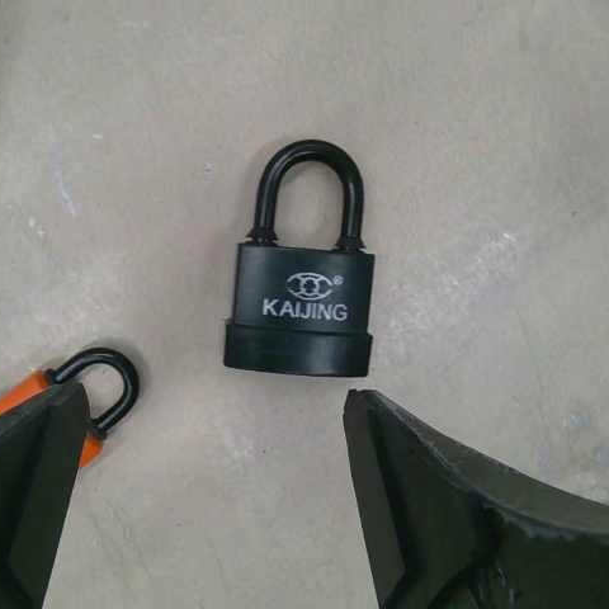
Input: To push the orange padlock at pixel x=94, y=355 off the farther of the photo's left and right edges, which side of it do I poke, left or right?
Output: left
Input: Would the orange padlock at pixel x=94, y=355 have to shift right in the image to move horizontally toward the black padlock at pixel x=303, y=288?
Output: yes
